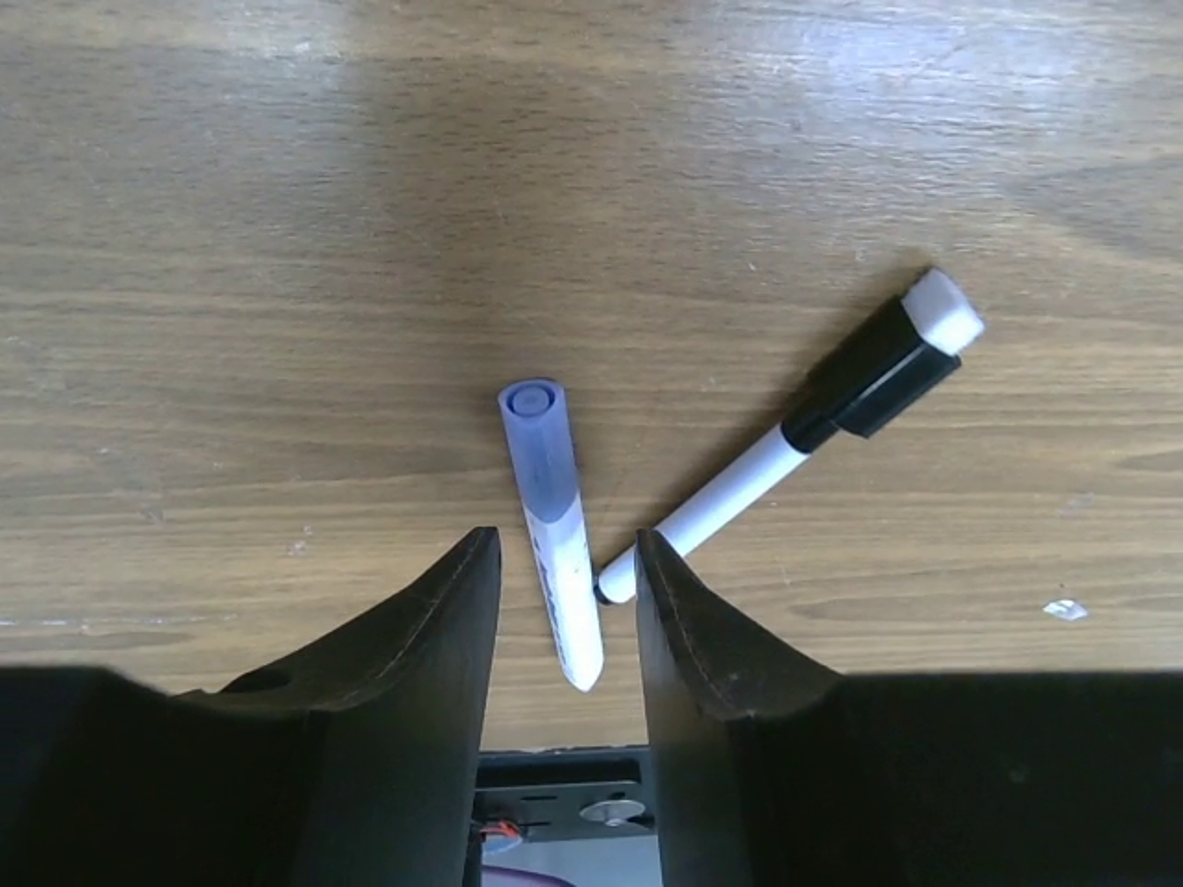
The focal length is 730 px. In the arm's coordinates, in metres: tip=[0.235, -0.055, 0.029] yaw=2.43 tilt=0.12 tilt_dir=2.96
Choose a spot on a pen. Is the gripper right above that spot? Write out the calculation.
Pen: at (531, 405)
Spot straight below the gripper: (563, 517)
Error right in the image ≈ -0.004 m
Error up in the image ≈ 0.029 m
Image right, in the arm's axes = (cos(yaw), sin(yaw)) = (cos(2.43), sin(2.43)) = (-0.757, 0.653)
Image up, in the arm's axes = (-sin(yaw), cos(yaw)) = (-0.653, -0.757)
Move = error right · image right + error up · image up = -0.004 · (-0.757, 0.653) + 0.029 · (-0.653, -0.757) = (-0.016, -0.025) m
Target = tip + move = (0.235, -0.055) + (-0.016, -0.025) = (0.219, -0.080) m
Distance to move = √((-0.016)² + (-0.025)²) = 0.030 m
Lined up (within 0.02 m)? 0.030 ≥ 0.02, so no
